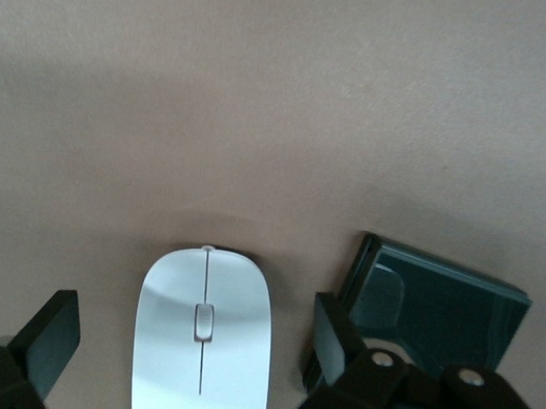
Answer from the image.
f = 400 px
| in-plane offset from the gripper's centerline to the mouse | 3 millimetres to the right and 3 millimetres up |
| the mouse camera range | 158 millimetres |
